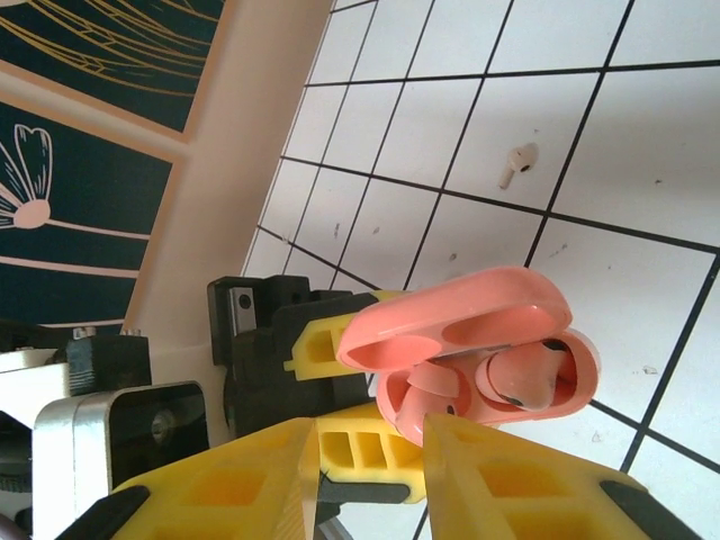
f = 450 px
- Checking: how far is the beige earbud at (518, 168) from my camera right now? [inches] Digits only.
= 12
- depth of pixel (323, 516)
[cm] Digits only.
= 18
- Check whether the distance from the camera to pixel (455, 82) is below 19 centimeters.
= No.
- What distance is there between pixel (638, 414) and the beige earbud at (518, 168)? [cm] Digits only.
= 17
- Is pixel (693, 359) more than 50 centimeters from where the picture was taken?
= No.
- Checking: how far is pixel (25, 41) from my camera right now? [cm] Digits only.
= 49
